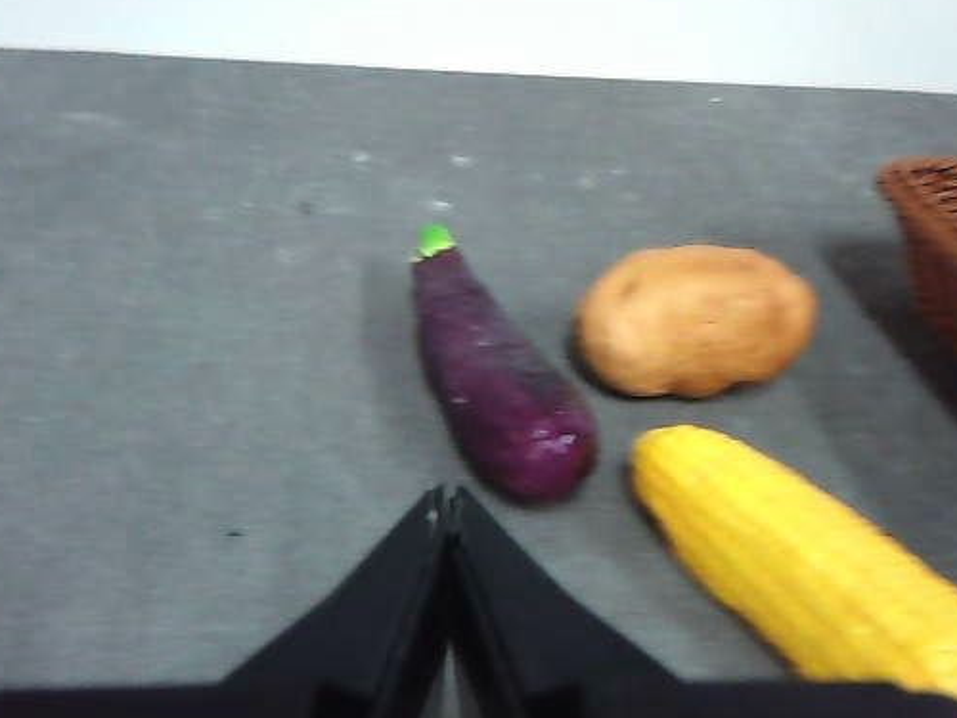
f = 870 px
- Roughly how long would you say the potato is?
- ~0.093 metres.
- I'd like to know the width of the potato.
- ~0.060 metres.
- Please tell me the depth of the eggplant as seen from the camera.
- ~0.280 metres.
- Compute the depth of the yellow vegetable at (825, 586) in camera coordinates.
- ~0.230 metres.
